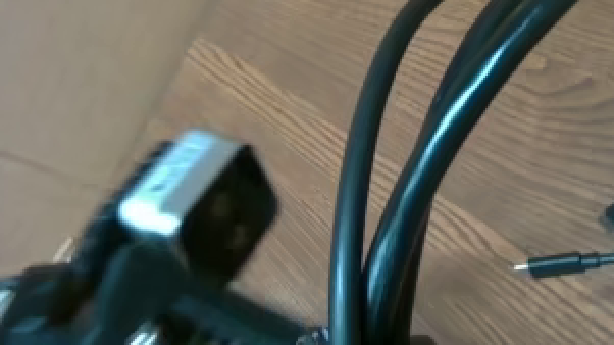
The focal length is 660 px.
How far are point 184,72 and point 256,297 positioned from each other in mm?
330

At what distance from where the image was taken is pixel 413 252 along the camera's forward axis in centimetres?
8.4

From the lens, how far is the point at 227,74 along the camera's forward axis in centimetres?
74.3

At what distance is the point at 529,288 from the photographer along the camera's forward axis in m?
0.412

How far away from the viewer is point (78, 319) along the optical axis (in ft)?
0.528

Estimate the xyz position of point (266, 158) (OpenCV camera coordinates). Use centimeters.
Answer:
(-3.7, -1.5, 64.7)

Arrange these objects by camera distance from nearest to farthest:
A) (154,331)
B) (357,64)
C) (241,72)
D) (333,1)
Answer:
(154,331), (357,64), (333,1), (241,72)

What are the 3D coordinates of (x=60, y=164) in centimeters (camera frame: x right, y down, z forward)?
(-28.5, -1.1, 81.6)

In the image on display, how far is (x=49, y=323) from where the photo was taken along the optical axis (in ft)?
0.524

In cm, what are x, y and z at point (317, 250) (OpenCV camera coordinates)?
(1.0, 6.3, 55.8)

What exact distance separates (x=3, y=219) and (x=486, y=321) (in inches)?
23.66

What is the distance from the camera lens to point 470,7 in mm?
515

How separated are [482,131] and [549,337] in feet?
0.505

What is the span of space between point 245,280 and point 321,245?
0.308 ft

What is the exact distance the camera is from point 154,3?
0.786 metres

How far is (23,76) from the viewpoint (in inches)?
29.57

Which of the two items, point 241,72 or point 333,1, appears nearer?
point 333,1

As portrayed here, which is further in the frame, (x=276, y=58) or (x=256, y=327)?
(x=276, y=58)

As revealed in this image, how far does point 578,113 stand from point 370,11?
0.809 feet

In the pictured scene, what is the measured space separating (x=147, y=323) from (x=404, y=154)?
0.382m

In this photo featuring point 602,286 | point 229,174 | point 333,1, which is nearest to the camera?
point 229,174

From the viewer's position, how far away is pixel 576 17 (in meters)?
0.443

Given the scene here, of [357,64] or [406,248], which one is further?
[357,64]
